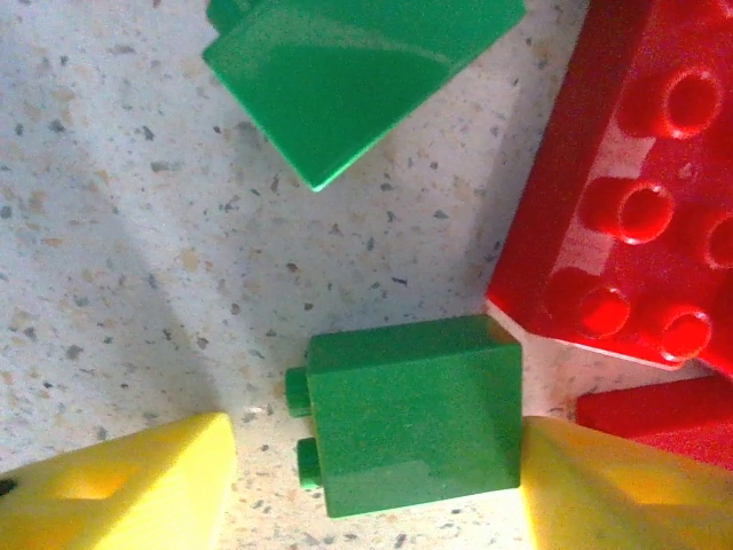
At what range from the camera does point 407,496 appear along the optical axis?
0.084 metres

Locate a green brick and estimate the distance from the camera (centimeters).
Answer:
[407, 413], 7.9 centimeters

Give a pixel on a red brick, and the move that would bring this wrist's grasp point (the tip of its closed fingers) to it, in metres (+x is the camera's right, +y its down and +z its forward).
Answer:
(641,195), offset (0.040, -0.046, -0.027)

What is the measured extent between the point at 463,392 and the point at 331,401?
23 mm

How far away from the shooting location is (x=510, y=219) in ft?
0.289

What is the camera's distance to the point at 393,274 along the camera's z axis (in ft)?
0.290

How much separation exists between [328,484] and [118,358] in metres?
0.047

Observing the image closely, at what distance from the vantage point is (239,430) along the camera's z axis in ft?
0.307

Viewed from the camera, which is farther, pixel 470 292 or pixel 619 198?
pixel 470 292

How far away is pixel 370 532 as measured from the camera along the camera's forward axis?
105 millimetres

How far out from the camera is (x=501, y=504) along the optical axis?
10.7 cm

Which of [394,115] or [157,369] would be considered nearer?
[394,115]

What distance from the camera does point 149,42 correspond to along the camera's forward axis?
73mm

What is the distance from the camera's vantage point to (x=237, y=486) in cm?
9.7

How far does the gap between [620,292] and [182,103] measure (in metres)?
0.079

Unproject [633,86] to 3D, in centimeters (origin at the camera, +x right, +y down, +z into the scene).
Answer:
(3.9, -2.8, 6.5)

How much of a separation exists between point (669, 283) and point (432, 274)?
0.132ft

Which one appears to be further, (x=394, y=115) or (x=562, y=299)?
(x=562, y=299)

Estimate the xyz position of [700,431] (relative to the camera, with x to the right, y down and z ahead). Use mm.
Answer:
(67, 31, 88)
